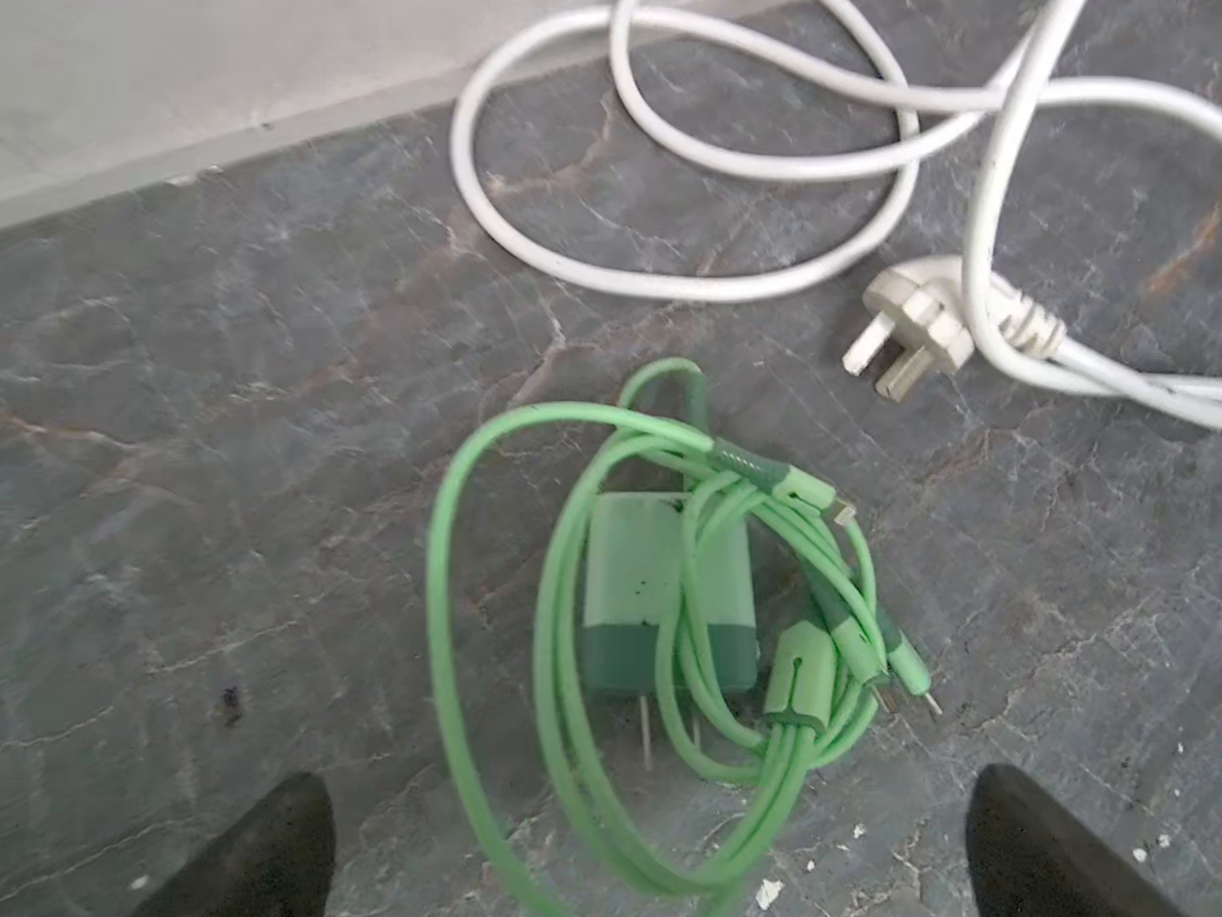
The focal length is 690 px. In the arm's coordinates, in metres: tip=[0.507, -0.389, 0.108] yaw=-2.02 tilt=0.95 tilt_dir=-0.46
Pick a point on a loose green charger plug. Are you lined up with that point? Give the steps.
Loose green charger plug: at (666, 589)
Spot straight below the gripper: (642, 821)
Gap right in the image ≈ 0.006 m
Gap up in the image ≈ 0.046 m
Image right, in the arm's axes = (cos(yaw), sin(yaw)) = (cos(-2.02), sin(-2.02)) = (-0.434, -0.901)
Image up, in the arm's axes = (-sin(yaw), cos(yaw)) = (0.901, -0.434)
Move = gap right × image right + gap up × image up = 0.006 × (-0.434, -0.901) + 0.046 × (0.901, -0.434) = (0.039, -0.025) m
Goal = tip + move = (0.507, -0.389) + (0.039, -0.025) = (0.546, -0.414) m
Length of the move = √(0.039² + (-0.025)²) = 0.046 m
Lined up (within 0.02 m)? 0.046 ≥ 0.02, so no
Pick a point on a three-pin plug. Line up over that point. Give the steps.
Three-pin plug: at (912, 327)
Spot straight below the gripper: (642, 821)
Gap right in the image ≈ 0.077 m
Gap up in the image ≈ 0.117 m
Image right, in the arm's axes = (cos(yaw), sin(yaw)) = (cos(-2.02), sin(-2.02)) = (-0.434, -0.901)
Image up, in the arm's axes = (-sin(yaw), cos(yaw)) = (0.901, -0.434)
Move = gap right × image right + gap up × image up = 0.077 × (-0.434, -0.901) + 0.117 × (0.901, -0.434) = (0.072, -0.120) m
Goal = tip + move = (0.507, -0.389) + (0.072, -0.120) = (0.579, -0.509) m
Length of the move = √(0.072² + (-0.120)²) = 0.140 m
Lined up before moving (within 0.02 m)? 0.140 ≥ 0.02, so no
